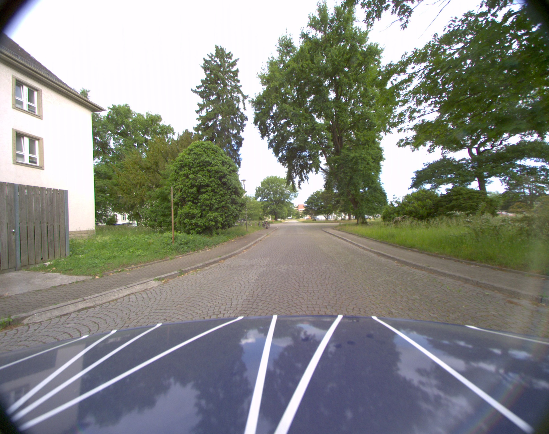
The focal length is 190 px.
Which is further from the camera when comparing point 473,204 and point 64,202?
point 473,204

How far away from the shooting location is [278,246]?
1129cm

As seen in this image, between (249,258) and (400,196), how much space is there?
1613 cm

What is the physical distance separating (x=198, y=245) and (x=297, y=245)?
17.9ft

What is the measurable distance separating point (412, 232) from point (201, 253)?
37.4 feet

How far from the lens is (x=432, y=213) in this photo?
16.3 meters

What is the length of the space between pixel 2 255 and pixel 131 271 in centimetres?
307

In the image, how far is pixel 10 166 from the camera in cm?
1202

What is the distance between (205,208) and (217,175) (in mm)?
2253

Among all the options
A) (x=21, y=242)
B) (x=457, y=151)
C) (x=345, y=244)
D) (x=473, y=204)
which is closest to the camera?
(x=457, y=151)

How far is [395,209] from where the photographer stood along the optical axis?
1774 cm

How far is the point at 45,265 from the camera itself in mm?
6177

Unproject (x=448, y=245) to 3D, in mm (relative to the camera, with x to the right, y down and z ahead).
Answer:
(6453, 986, 7207)

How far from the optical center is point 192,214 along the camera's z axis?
1201cm

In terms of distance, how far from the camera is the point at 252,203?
55.8 metres

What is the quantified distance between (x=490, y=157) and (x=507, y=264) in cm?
1794

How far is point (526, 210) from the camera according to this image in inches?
311

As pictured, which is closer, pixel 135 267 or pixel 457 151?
pixel 457 151

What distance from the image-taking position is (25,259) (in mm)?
5770

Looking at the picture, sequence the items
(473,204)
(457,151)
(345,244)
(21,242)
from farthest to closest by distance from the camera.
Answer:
(473,204), (345,244), (21,242), (457,151)

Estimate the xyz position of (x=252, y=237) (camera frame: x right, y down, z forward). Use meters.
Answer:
(-2.10, 1.62, 17.38)

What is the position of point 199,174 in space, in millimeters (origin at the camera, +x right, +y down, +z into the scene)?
(-4854, -2825, 12244)
